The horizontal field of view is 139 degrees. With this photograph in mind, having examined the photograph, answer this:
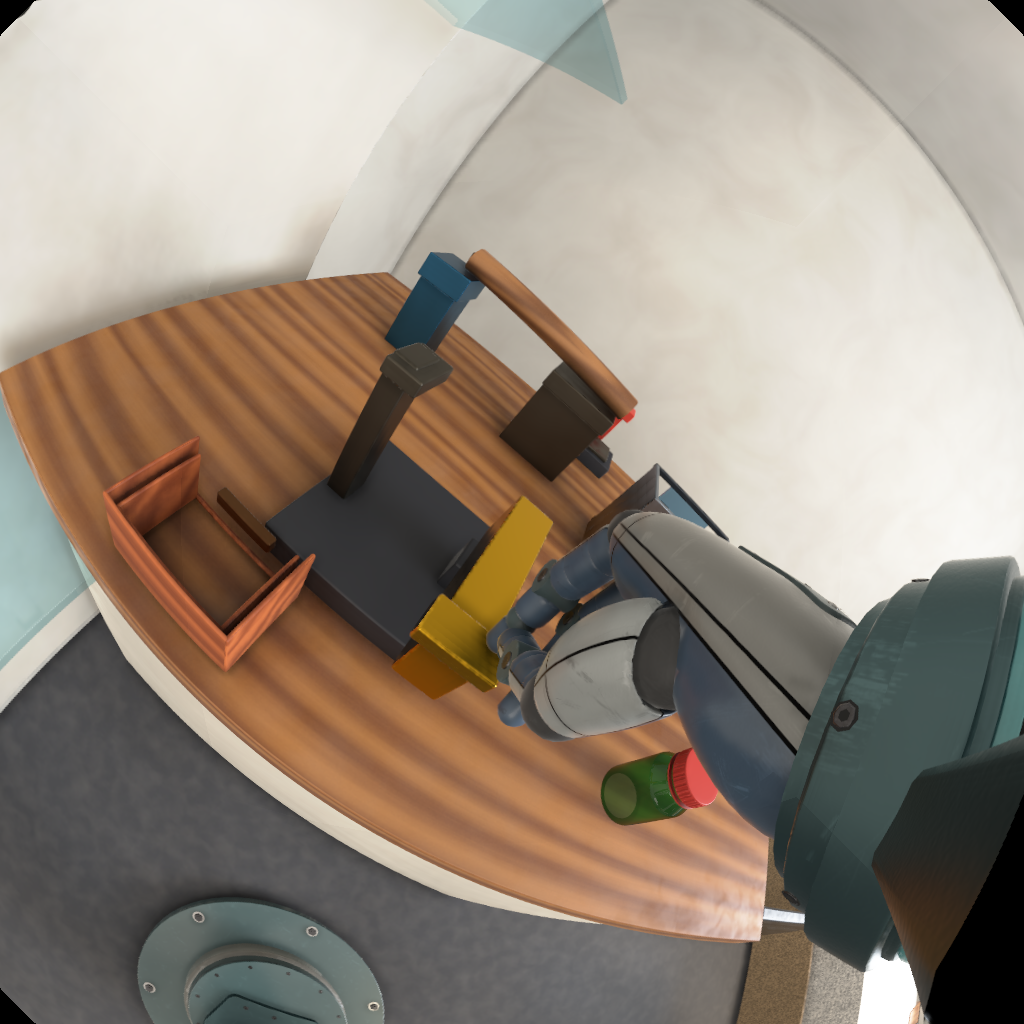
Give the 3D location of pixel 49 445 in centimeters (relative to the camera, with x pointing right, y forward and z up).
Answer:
(-35.6, 17.9, 5.1)

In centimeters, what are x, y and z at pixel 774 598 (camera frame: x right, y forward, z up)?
(4.6, 6.3, -1.5)

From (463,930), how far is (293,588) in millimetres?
1111

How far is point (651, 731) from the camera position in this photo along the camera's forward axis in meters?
0.398

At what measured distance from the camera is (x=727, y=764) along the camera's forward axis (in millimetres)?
51

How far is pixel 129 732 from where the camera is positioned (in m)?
0.556

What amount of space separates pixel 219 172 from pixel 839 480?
97.51 inches

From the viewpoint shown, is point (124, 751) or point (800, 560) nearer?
point (124, 751)

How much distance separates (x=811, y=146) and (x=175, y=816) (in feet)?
9.894

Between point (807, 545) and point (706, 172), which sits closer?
point (706, 172)

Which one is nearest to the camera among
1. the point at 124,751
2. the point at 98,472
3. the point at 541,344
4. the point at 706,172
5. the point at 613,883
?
the point at 98,472

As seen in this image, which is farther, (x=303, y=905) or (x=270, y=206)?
(x=303, y=905)

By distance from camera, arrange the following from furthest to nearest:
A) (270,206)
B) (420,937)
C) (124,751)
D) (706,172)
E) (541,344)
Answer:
(541,344)
(706,172)
(420,937)
(124,751)
(270,206)

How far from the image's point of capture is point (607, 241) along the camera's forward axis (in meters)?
1.555

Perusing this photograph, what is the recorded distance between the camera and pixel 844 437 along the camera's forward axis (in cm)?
159.2

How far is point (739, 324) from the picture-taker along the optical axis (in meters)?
1.548

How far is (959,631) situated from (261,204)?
2.327 feet

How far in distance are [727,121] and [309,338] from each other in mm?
1958

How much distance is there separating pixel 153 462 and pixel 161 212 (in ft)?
1.238

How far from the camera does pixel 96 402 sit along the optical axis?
0.736 ft

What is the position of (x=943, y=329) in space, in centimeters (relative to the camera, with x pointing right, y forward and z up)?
(206.1, 110.7, 87.2)

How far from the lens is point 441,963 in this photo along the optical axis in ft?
1.950

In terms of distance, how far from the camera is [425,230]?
1.753m
